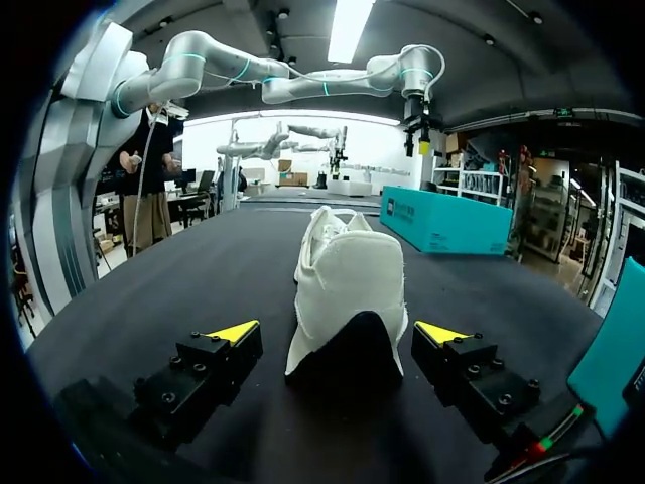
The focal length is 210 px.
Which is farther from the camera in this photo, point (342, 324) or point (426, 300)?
point (426, 300)

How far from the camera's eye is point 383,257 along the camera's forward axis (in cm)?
10.9

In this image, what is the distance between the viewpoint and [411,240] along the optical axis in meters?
0.522

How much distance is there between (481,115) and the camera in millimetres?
2891

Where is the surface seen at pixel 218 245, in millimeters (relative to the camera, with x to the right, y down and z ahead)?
(-264, -6, 413)

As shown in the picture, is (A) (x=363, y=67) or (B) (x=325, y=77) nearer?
(B) (x=325, y=77)

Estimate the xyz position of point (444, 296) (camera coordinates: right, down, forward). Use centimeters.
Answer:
(15.5, 7.1, 27.5)

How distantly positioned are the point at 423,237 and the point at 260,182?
175.24 inches

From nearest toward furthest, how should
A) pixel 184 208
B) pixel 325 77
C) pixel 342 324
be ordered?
pixel 342 324
pixel 325 77
pixel 184 208

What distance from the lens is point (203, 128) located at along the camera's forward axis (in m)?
3.808

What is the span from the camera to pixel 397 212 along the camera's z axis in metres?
0.618

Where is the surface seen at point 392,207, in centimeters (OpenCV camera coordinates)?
(17.5, -13.2, 66.1)

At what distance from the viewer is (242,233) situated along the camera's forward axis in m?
0.514

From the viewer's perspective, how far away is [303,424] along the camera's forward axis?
0.103m

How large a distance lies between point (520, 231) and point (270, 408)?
3839 mm

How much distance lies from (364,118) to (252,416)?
5221 millimetres

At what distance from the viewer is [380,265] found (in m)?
0.109

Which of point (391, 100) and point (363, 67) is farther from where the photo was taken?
point (391, 100)

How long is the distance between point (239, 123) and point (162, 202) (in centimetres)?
118.7

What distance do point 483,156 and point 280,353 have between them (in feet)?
12.423

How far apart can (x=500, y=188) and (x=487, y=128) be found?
180.4 cm

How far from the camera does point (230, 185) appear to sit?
6.298ft

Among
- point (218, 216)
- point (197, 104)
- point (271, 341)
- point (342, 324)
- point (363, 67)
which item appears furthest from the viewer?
point (197, 104)
